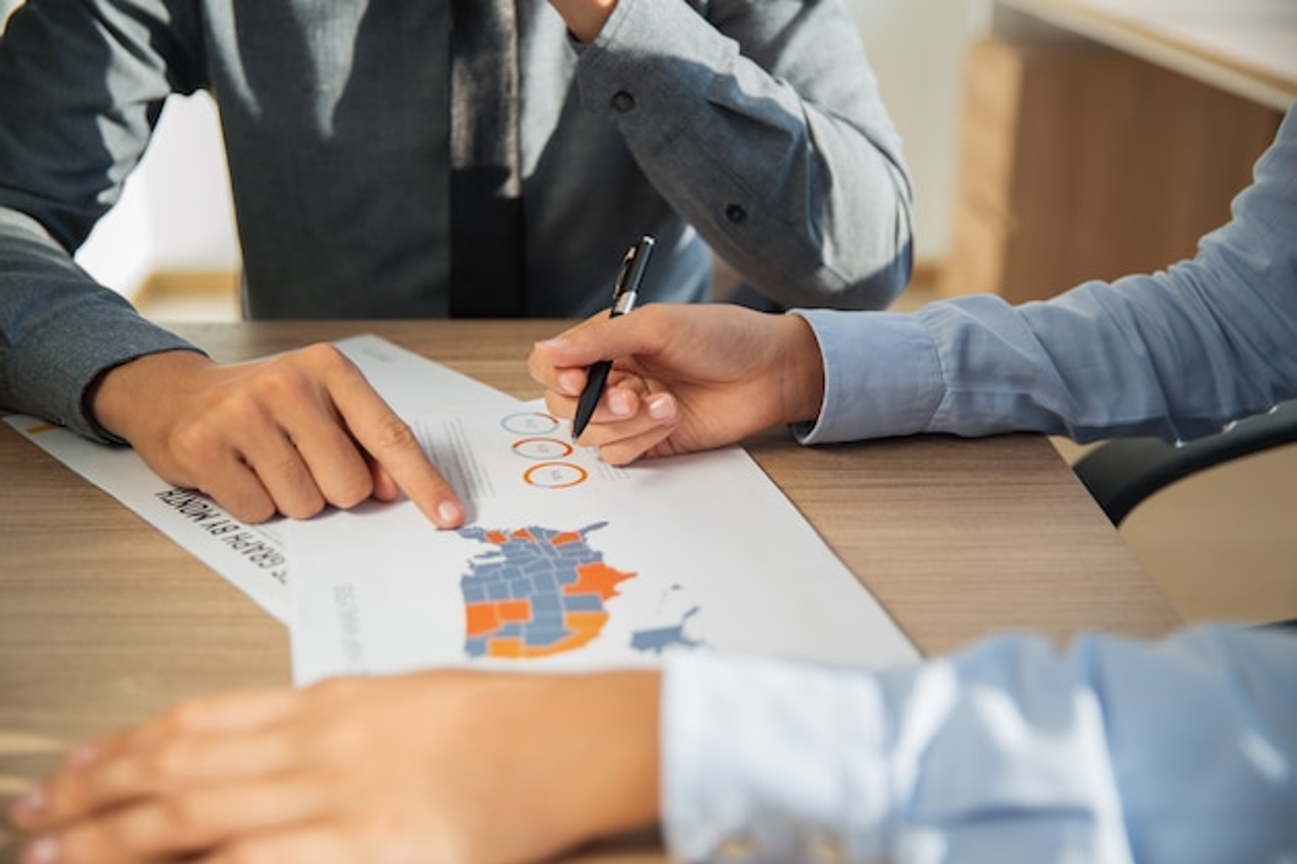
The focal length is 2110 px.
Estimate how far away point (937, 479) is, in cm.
108.7
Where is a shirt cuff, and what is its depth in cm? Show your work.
Pixel: (873, 376)
Edges: (867, 438), (875, 313)
Size in the image = √((875 - 867)² + (438 - 313)²) = 125 px
Actual size ≈ 6.7 cm
Distance = focal length × actual size / size in the image = 2110 × 6.7 / 125 = 113.1 cm
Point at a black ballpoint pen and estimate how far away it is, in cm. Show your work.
Pixel: (620, 307)
Edges: (574, 438), (645, 237)
Size in the image = √((645 - 574)² + (438 - 237)²) = 213 px
Actual size ≈ 11.8 cm
Distance = focal length × actual size / size in the image = 2110 × 11.8 / 213 = 116.9 cm
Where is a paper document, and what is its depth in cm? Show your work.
Pixel: (577, 566)
Edges: (291, 554), (850, 572)
Size in the image = √((850 - 291)² + (572 - 554)²) = 559 px
Actual size ≈ 26.2 cm
Distance = focal length × actual size / size in the image = 2110 × 26.2 / 559 = 98.9 cm
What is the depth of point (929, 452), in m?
1.120
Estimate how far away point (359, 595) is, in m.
0.970
